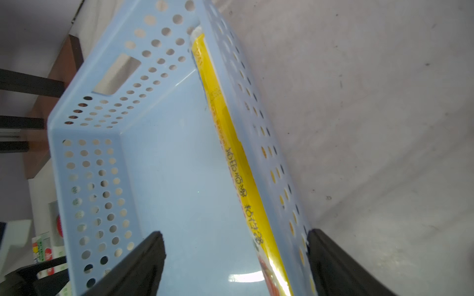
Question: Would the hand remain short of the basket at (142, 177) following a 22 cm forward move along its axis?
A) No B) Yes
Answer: A

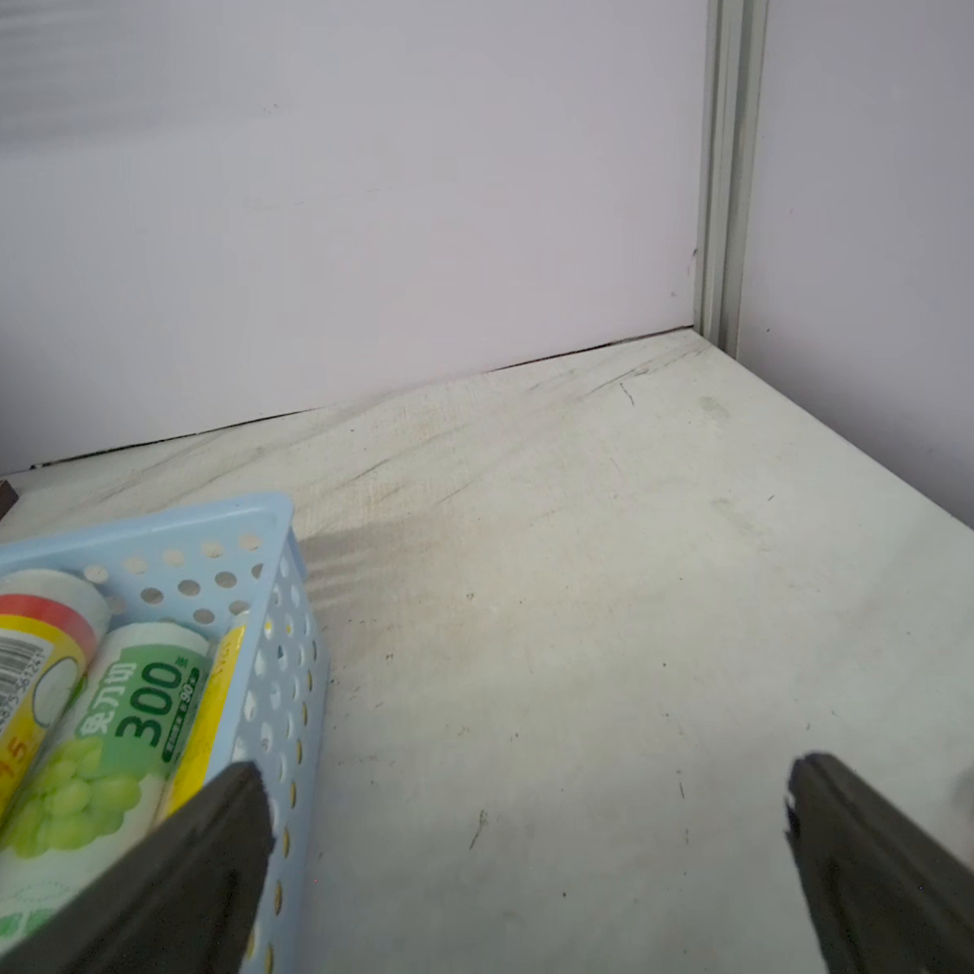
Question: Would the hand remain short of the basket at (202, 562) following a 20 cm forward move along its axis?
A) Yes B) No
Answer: B

